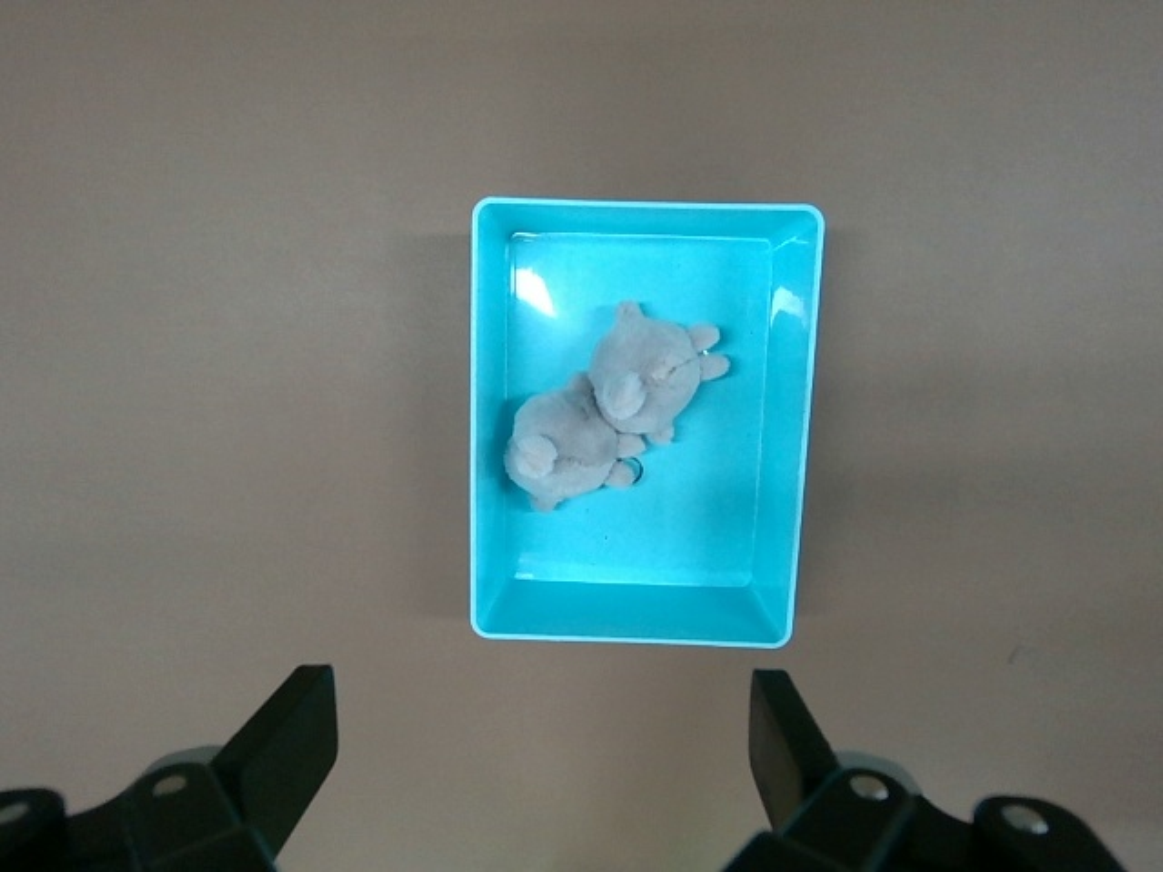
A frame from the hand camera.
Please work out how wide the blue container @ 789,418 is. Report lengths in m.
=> around 0.245m
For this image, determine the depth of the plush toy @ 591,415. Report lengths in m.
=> around 0.550m
